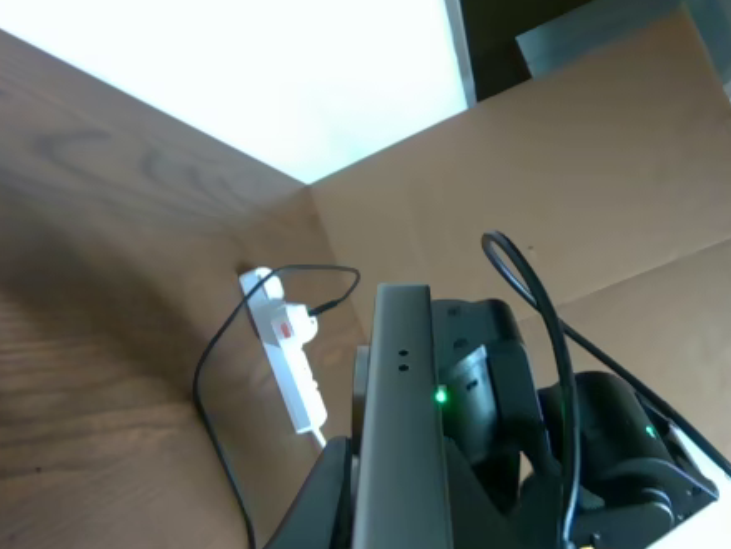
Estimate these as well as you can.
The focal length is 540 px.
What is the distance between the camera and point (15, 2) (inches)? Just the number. 17.4
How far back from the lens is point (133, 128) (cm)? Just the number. 58.5
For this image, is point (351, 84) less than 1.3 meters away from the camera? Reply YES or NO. YES.
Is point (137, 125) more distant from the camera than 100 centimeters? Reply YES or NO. NO.
